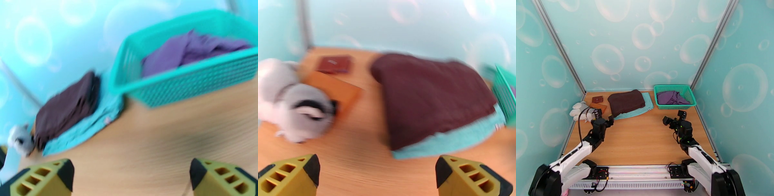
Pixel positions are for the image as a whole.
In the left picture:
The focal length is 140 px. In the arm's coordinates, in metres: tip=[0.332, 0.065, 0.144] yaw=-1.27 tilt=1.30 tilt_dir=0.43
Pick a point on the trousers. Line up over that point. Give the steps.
Trousers: pixel (66, 108)
Where the gripper would land: (172, 187)
Error right in the image ≈ -0.250 m
Error up in the image ≈ 0.219 m
Image right, in the arm's axes = (cos(yaw), sin(yaw)) = (cos(-1.27), sin(-1.27)) = (0.296, -0.955)
Image up, in the arm's axes = (-sin(yaw), cos(yaw)) = (0.955, 0.296)
Move = error right * image right + error up * image up = -0.250 * (0.296, -0.955) + 0.219 * (0.955, 0.296) = (0.135, 0.304) m
Target = tip + move = (0.332, 0.065) + (0.135, 0.304) = (0.467, 0.369) m
Length of the move = sqrt(0.135^2 + 0.304^2) = 0.333 m
Lined up to begin with (within 0.02 m)? 0.333 >= 0.02, so no
